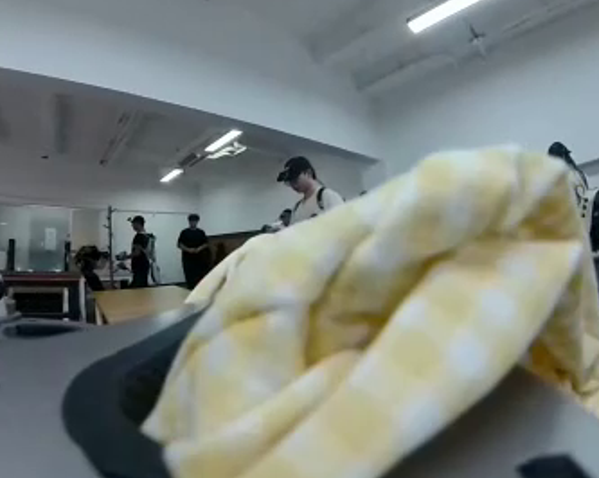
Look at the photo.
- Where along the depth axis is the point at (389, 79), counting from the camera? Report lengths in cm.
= 293.4
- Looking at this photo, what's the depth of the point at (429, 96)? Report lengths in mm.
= 2933
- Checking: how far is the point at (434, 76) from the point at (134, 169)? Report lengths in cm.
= 511.1
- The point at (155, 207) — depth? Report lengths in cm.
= 448.4
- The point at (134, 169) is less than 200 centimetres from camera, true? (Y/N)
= N
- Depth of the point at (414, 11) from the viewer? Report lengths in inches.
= 77.2
